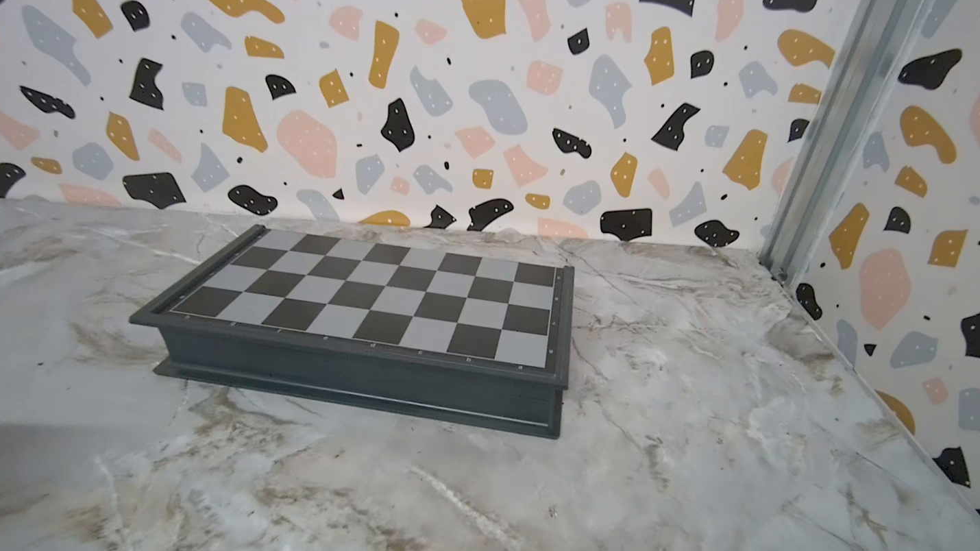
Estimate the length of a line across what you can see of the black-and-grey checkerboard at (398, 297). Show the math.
True span ≈ 22.5 cm
Edge pixels: (214, 272), (557, 319)
Span in the image = √((557 - 214)² + (319 - 272)²) = 346 px
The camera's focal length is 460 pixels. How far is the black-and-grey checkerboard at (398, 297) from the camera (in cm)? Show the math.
Distance from the camera = focal length · true span / span in the image = 460 · 22.5 / 346 = 29.9 cm
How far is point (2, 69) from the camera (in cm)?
42.3
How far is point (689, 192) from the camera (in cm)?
46.8
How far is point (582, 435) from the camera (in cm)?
26.5
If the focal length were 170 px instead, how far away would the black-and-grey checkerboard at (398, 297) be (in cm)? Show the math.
Distance from the camera = focal length · true span / span in the image = 170 · 22.5 / 346 = 11.1 cm
